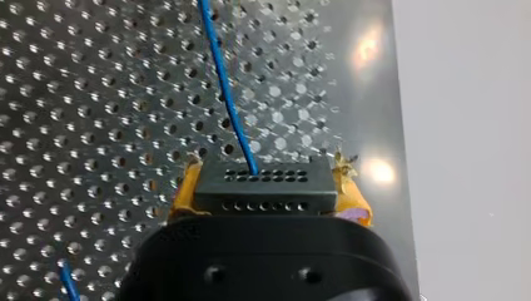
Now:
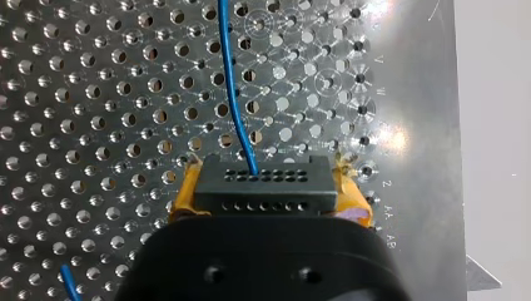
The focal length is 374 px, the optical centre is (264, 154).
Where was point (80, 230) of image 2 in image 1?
[67, 234]
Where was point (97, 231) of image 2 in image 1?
[83, 235]
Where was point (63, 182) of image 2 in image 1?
[54, 190]
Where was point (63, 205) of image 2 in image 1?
[54, 211]
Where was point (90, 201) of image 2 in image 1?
[78, 207]
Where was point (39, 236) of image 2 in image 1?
[30, 240]
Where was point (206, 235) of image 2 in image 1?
on the gripper
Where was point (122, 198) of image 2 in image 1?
[107, 205]
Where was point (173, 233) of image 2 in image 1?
on the gripper
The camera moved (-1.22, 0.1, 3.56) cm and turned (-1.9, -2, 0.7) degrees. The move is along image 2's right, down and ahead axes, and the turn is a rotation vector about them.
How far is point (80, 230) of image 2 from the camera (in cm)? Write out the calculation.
Same point in image 1: (67, 234)
Lens distortion: small
Corrected for the turn = (67, 234) rotated by (1.9, 2, -0.7) degrees = (85, 222)
Disparity in y = 222 − 230 = -8 px, too small to triangulate
Depth ≈ 25.3 cm
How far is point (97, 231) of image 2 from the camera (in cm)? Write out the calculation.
Same point in image 1: (83, 235)
Lens distortion: small
Corrected for the turn = (83, 235) rotated by (1.9, 2, -0.7) degrees = (101, 223)
Disparity in y = 223 − 231 = -8 px, too small to triangulate
Depth ≈ 25.3 cm
